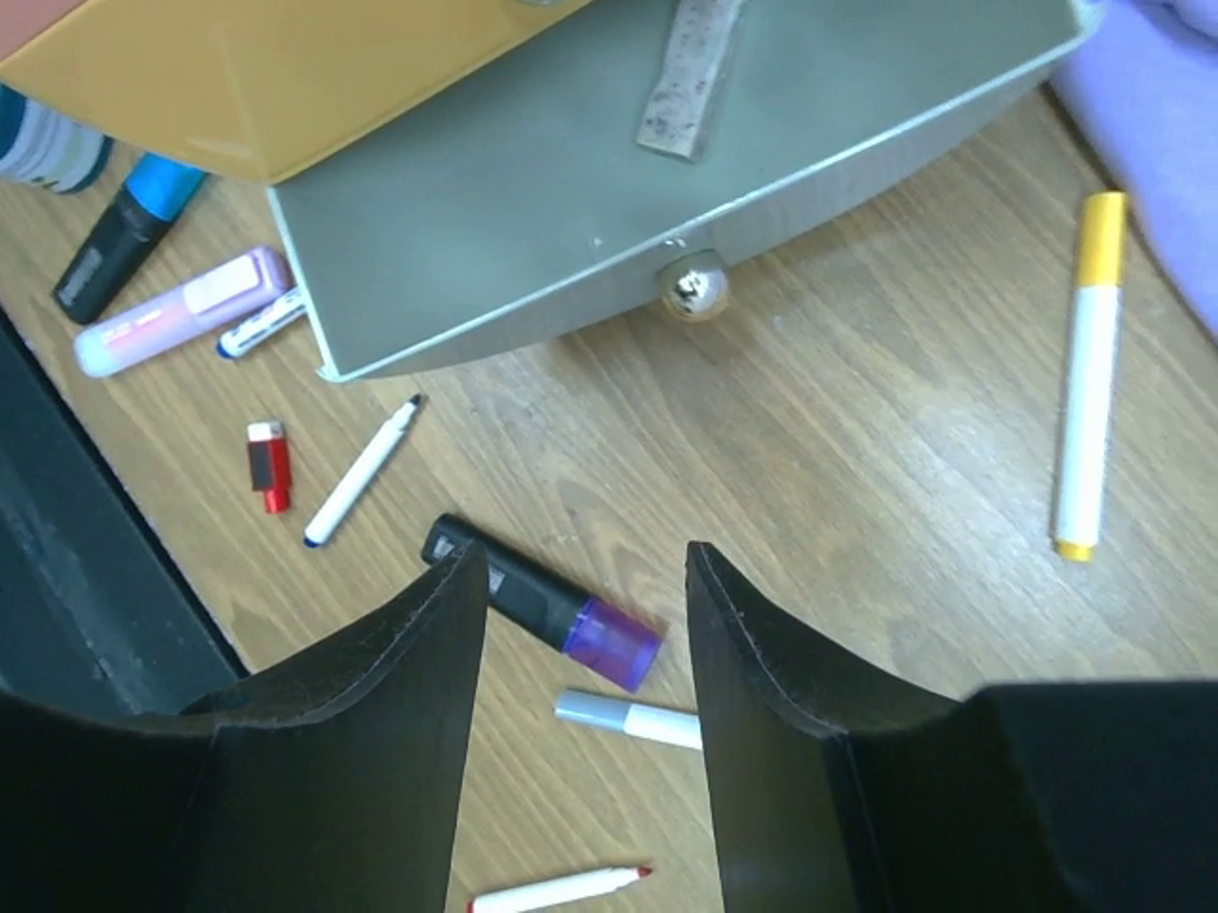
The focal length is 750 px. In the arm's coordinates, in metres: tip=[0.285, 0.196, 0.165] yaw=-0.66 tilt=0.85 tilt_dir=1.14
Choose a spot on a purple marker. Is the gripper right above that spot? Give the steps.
Purple marker: pixel (564, 617)
Spot straight below the gripper: (694, 491)
Error right in the image ≈ -0.050 m
Error up in the image ≈ -0.049 m
Image right, in the arm's axes = (cos(yaw), sin(yaw)) = (cos(-0.66), sin(-0.66)) = (0.790, -0.613)
Image up, in the arm's axes = (-sin(yaw), cos(yaw)) = (0.613, 0.790)
Move = error right * image right + error up * image up = -0.050 * (0.790, -0.613) + (-0.049) * (0.613, 0.790) = (-0.070, -0.008) m
Goal = tip + move = (0.285, 0.196) + (-0.070, -0.008) = (0.215, 0.188) m
Length of the move = sqrt((-0.070)^2 + (-0.008)^2) = 0.070 m
Lined up (within 0.02 m)? 0.070 >= 0.02, so no
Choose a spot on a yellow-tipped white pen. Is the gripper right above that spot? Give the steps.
Yellow-tipped white pen: pixel (1100, 238)
Spot straight below the gripper: (694, 491)
Error right in the image ≈ 0.136 m
Error up in the image ≈ 0.087 m
Image right, in the arm's axes = (cos(yaw), sin(yaw)) = (cos(-0.66), sin(-0.66)) = (0.790, -0.613)
Image up, in the arm's axes = (-sin(yaw), cos(yaw)) = (0.613, 0.790)
Move = error right * image right + error up * image up = 0.136 * (0.790, -0.613) + 0.087 * (0.613, 0.790) = (0.161, -0.015) m
Goal = tip + move = (0.285, 0.196) + (0.161, -0.015) = (0.446, 0.181) m
Length of the move = sqrt(0.161^2 + (-0.015)^2) = 0.162 m
Lined up (within 0.02 m)? 0.162 >= 0.02, so no
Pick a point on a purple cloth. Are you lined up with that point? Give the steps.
Purple cloth: pixel (1139, 86)
Spot straight below the gripper: (694, 491)
Error right in the image ≈ 0.143 m
Error up in the image ≈ 0.131 m
Image right, in the arm's axes = (cos(yaw), sin(yaw)) = (cos(-0.66), sin(-0.66)) = (0.790, -0.613)
Image up, in the arm's axes = (-sin(yaw), cos(yaw)) = (0.613, 0.790)
Move = error right * image right + error up * image up = 0.143 * (0.790, -0.613) + 0.131 * (0.613, 0.790) = (0.193, 0.016) m
Goal = tip + move = (0.285, 0.196) + (0.193, 0.016) = (0.478, 0.212) m
Length of the move = sqrt(0.193^2 + 0.016^2) = 0.194 m
Lined up (within 0.02 m)? 0.194 >= 0.02, so no
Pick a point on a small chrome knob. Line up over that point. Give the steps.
Small chrome knob: pixel (691, 280)
Spot straight below the gripper: (694, 491)
Error right in the image ≈ 0.009 m
Error up in the image ≈ 0.069 m
Image right, in the arm's axes = (cos(yaw), sin(yaw)) = (cos(-0.66), sin(-0.66)) = (0.790, -0.613)
Image up, in the arm's axes = (-sin(yaw), cos(yaw)) = (0.613, 0.790)
Move = error right * image right + error up * image up = 0.009 * (0.790, -0.613) + 0.069 * (0.613, 0.790) = (0.049, 0.049) m
Goal = tip + move = (0.285, 0.196) + (0.049, 0.049) = (0.334, 0.245) m
Length of the move = sqrt(0.049^2 + 0.049^2) = 0.069 m
Lined up to begin with (within 0.02 m)? 0.069 >= 0.02, so no
